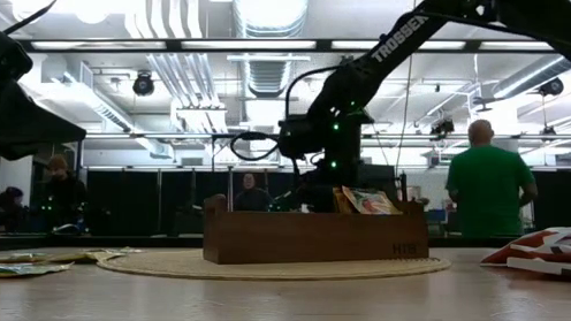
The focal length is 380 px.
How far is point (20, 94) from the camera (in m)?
0.370
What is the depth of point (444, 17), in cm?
53.2
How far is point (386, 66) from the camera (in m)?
0.562
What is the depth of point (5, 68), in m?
0.394
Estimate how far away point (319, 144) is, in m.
0.621
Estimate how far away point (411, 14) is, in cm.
54.1
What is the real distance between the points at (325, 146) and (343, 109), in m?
0.064
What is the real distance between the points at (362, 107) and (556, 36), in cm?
25.4
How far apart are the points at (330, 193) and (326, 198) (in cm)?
0.9
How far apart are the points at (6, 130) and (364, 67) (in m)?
0.474
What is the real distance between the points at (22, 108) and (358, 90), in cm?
43.7
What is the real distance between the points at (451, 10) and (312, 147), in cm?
27.3
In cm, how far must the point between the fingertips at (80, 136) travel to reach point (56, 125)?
2.3
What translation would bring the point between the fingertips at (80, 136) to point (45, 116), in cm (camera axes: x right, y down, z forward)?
-2.8, -1.8, -1.5
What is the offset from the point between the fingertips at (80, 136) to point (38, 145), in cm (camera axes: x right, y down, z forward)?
-4.2, 1.0, -0.3
